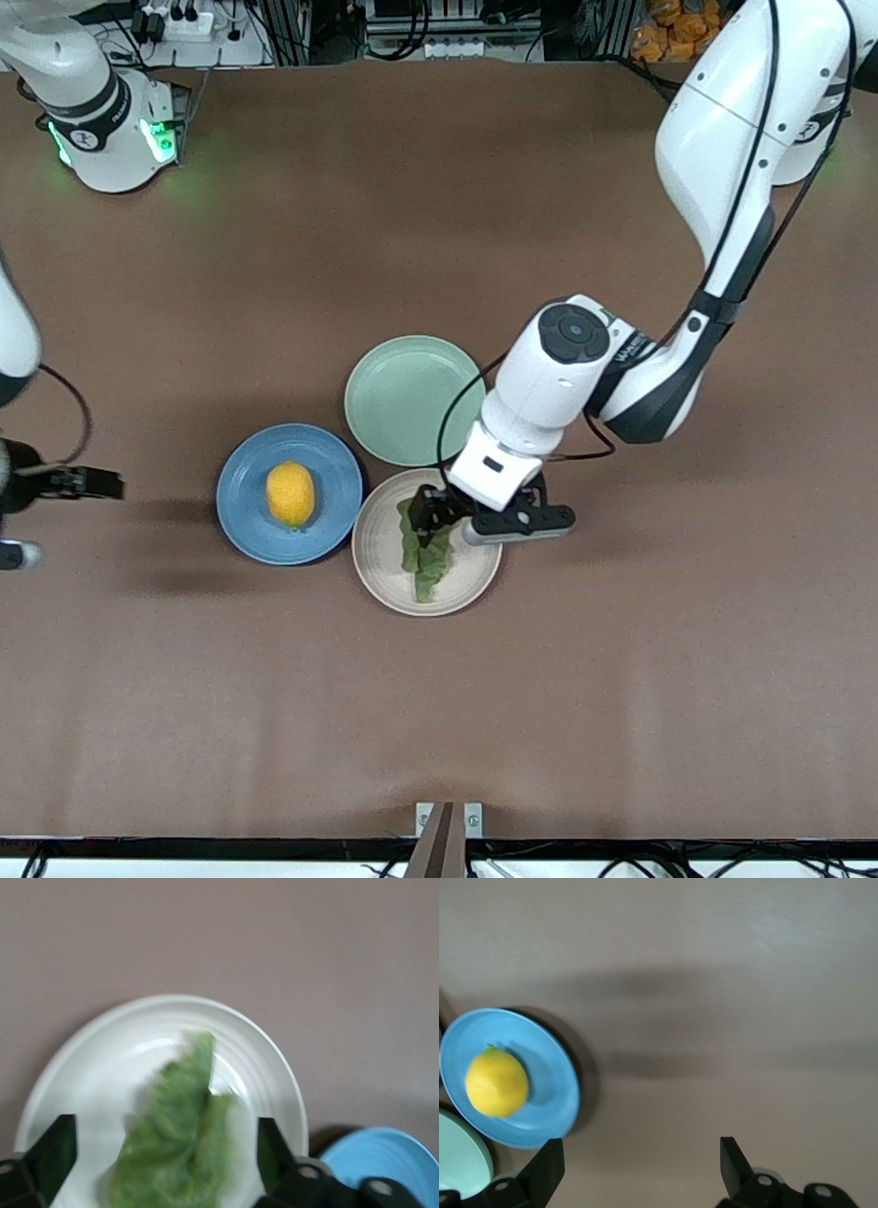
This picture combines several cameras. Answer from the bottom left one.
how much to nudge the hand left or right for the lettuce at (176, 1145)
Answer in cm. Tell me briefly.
Roughly 0.2 cm to the right.
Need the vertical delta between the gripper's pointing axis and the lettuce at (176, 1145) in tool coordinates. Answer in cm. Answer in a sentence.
Nudge it 3.4 cm down.
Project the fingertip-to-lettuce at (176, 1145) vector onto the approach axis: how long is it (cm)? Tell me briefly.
Something like 5.8 cm.
